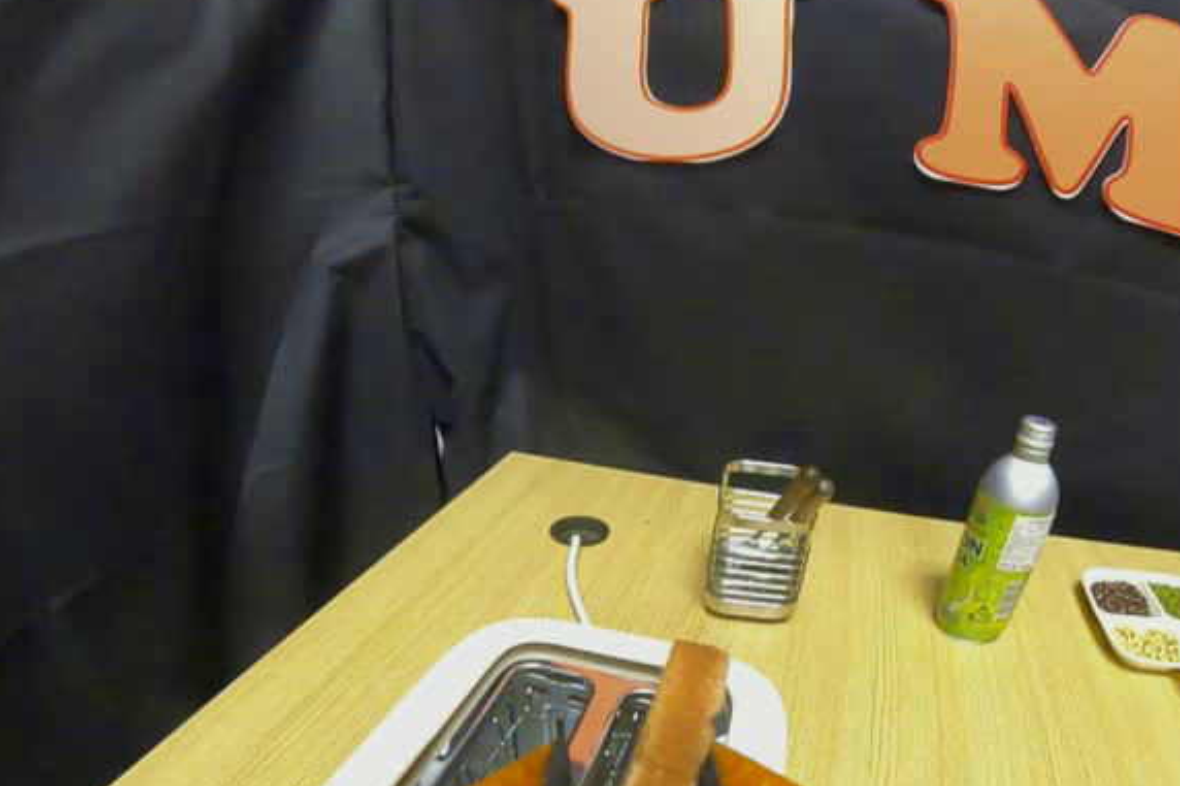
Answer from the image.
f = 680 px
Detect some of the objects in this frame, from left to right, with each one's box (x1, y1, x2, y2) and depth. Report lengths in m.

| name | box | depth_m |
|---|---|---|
| metal wire basket | [703, 460, 813, 621] | 0.503 |
| green bottle | [935, 415, 1058, 644] | 0.423 |

